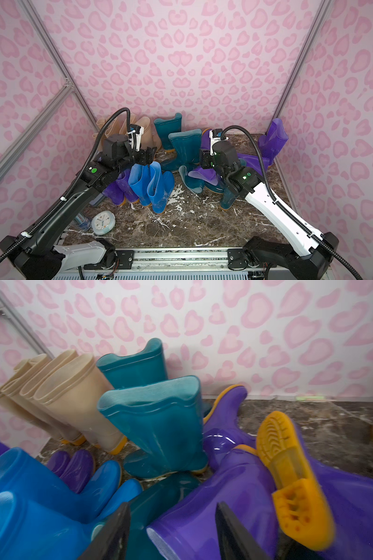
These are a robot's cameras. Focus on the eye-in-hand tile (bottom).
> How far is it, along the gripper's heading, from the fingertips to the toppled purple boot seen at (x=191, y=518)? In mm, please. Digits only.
83
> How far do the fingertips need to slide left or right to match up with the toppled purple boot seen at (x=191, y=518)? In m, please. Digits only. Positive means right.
0.029
